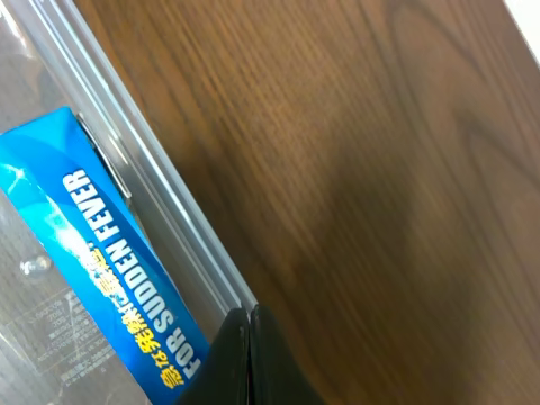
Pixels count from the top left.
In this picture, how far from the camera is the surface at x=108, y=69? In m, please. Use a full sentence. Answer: The estimated depth of the surface at x=108, y=69 from the camera is 0.19 meters.
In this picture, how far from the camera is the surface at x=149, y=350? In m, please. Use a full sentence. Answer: The estimated depth of the surface at x=149, y=350 from the camera is 0.09 meters.
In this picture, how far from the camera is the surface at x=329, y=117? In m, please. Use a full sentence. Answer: The estimated depth of the surface at x=329, y=117 from the camera is 0.24 meters.
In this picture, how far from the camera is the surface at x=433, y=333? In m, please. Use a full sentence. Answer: The estimated depth of the surface at x=433, y=333 from the camera is 0.26 meters.
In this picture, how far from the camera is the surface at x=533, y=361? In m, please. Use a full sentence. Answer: The estimated depth of the surface at x=533, y=361 from the camera is 0.29 meters.
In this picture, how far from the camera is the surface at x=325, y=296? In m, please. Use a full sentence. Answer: The estimated depth of the surface at x=325, y=296 from the camera is 0.23 meters.
